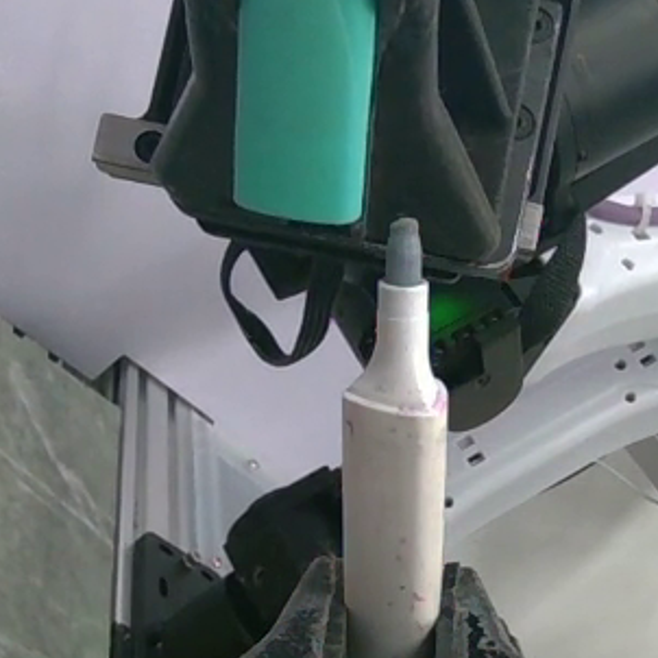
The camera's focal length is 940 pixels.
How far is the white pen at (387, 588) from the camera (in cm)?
11.5
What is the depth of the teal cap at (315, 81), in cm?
8.9
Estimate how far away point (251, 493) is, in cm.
76.3
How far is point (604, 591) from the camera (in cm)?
135.5
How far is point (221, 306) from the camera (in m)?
0.72
